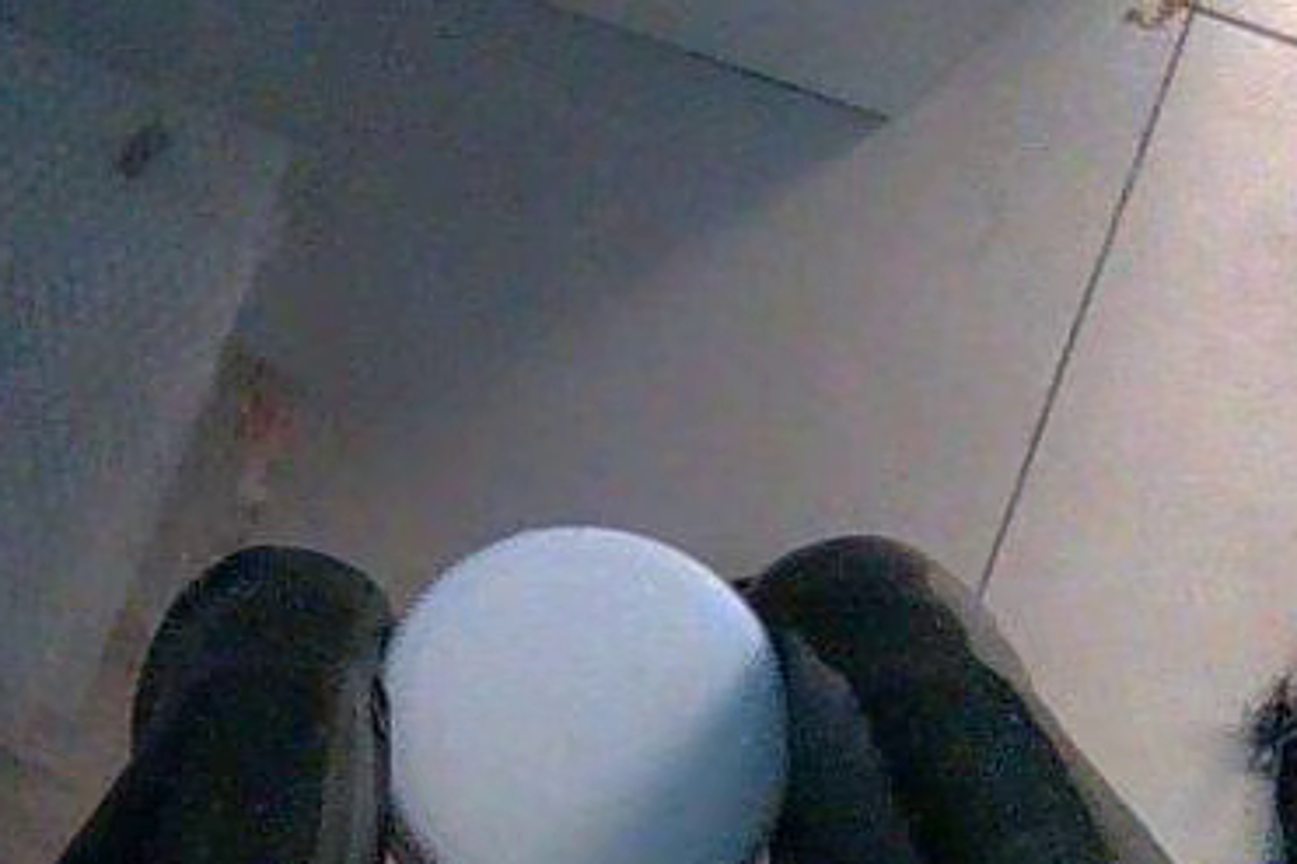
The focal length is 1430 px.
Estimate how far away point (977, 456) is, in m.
0.62
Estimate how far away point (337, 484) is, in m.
0.63
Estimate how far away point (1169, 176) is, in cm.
61.4
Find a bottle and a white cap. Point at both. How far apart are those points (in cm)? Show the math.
Bottle: pixel (543, 823), depth ≈ 8.5 cm
White cap: pixel (582, 683), depth ≈ 8.7 cm
Offset in the image plane ≈ 0.9 cm
Depth offset = 8.7 − 8.5 = 0.2 cm
Straight-line distance = √(offset in the image plane² + depth offset²) = √(0.9² + 0.2²) = 0.9 cm
